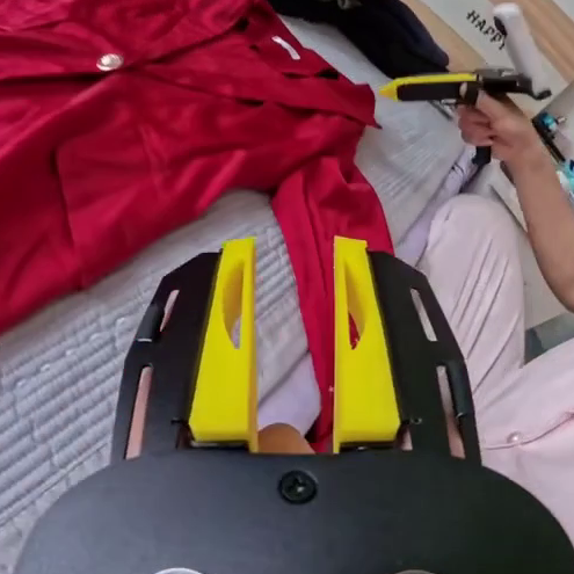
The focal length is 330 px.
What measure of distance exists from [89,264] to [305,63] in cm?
45.2

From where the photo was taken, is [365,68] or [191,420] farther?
[365,68]

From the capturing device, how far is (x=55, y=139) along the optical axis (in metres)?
0.186

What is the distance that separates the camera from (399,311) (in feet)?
0.299

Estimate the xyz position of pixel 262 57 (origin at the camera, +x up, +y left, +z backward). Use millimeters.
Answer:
(338, 41, -409)

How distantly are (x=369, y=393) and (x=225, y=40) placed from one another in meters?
0.506

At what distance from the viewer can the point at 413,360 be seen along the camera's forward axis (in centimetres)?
7.9

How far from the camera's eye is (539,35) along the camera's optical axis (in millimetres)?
665

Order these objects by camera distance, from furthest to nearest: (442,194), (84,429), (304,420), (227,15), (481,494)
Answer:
(442,194)
(227,15)
(304,420)
(84,429)
(481,494)

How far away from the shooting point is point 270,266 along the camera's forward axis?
0.273 meters

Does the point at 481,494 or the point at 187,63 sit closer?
the point at 481,494

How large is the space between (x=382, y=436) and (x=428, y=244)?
435 millimetres

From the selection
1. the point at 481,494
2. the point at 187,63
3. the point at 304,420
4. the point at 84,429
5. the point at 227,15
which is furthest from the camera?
the point at 227,15

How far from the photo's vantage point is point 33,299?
16.3 cm

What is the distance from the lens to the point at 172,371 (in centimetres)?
7.7

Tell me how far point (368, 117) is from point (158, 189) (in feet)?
1.048

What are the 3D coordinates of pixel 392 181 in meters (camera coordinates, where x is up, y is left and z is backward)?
(0.151, -0.154, -0.444)

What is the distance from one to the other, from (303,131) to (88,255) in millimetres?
258

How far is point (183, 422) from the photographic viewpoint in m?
0.068

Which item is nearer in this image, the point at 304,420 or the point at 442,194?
the point at 304,420

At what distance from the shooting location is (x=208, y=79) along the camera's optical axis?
0.309 metres

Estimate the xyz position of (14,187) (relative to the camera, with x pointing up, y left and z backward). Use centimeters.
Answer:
(5.6, 18.0, -16.5)

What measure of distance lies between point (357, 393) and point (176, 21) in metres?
0.511
